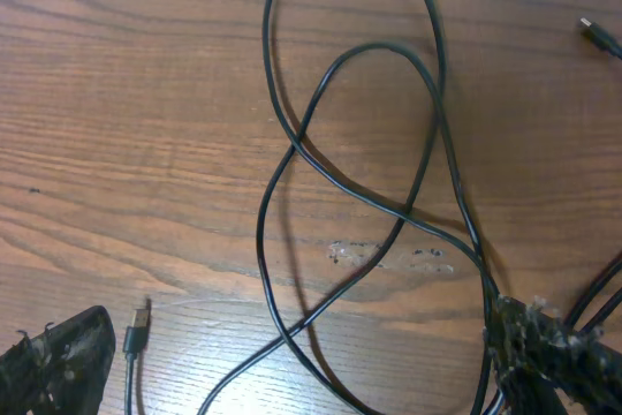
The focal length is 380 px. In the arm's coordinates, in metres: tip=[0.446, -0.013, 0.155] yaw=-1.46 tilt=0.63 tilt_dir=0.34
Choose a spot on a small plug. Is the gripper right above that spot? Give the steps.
Small plug: at (596, 34)
Spot straight below the gripper: (331, 301)
Offset right in the picture ≈ 0.173 m
Offset up in the picture ≈ 0.172 m
Picture right, in the arm's axes = (cos(yaw), sin(yaw)) = (cos(-1.46), sin(-1.46)) = (0.111, -0.994)
Picture up, in the arm's axes = (-sin(yaw), cos(yaw)) = (0.994, 0.111)
Move = offset right * picture right + offset up * picture up = 0.173 * (0.111, -0.994) + 0.172 * (0.994, 0.111) = (0.190, -0.153) m
New position = tip + move = (0.446, -0.013) + (0.190, -0.153) = (0.636, -0.166) m
Distance to move = sqrt(0.190^2 + (-0.153)^2) = 0.244 m
Lined up (within 0.02 m)? 0.244 >= 0.02, so no
